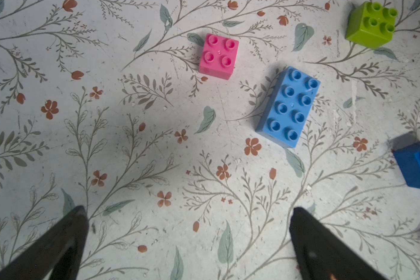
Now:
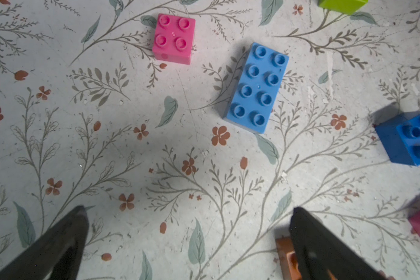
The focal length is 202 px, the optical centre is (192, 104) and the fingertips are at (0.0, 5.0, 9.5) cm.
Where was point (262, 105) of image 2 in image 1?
[296, 123]
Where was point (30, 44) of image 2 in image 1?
[87, 49]
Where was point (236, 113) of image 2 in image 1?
[272, 127]
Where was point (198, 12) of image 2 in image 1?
[238, 34]
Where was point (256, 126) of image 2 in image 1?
[289, 141]
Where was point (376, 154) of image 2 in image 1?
[394, 177]
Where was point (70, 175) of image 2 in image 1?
[115, 169]
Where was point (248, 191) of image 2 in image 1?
[276, 200]
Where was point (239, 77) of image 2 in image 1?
[274, 95]
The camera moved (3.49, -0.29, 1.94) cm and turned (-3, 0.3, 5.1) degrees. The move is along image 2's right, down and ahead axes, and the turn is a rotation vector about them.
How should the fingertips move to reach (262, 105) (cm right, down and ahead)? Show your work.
In image 1: (296, 123)
Lens distortion: small
Without the rotation = (296, 123) rotated by (3, -0.3, -5.1) degrees = (295, 103)
Parallax in x = 295 − 262 = 33 px
Pixels from centre = 295 − 192 = 103 px
Depth = (focal length × move right − pixels from centre × move ahead) ÷ parallax = (202 × 3.49 − 103 × 1.94) ÷ 33 = (704.98 − 199.82) ÷ 33 = 505.16 ÷ 33 = 15.3 cm
Right of the camera = (x − centre x) × depth ÷ focal length = (262 − 192) × 15.3 ÷ 202 = 5.3 cm
Down from the camera = (y − centre y) × depth ÷ focal length = (105 − 104) × 15.3 ÷ 202 = 0.1 cm
From the fingertips = (right, down, depth) − fingertips = (5.3, 0.1, 15.3) − (0.0, 5.0, 9.5) = (5.3, -4.9, 5.8) cm
Between the fingers? no
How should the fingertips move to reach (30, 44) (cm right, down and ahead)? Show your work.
In image 1: (87, 49)
Lens distortion: small
Without the rotation = (87, 49) rotated by (3, -0.3, -5.1) degrees = (79, 47)
Parallax in x = 79 − 30 = 49 px
Pixels from centre = 79 − 192 = -113 px
Depth = (focal length × move right − pixels from centre × move ahead) ÷ parallax = (202 × 3.49 − (-113) × 1.94) ÷ 49 = (704.98 − (-219.22)) ÷ 49 = 924.2 ÷ 49 = 18.9 cm
Right of the camera ≈ -15.3 cm
Down from the camera ≈ -5.2 cm
From the fingertips = (right, down, depth) − fingertips = (-15.3, -5.2, 18.9) − (0.0, 5.0, 9.5) = (-15.3, -10.2, 9.4) cm
Between the fingers? no
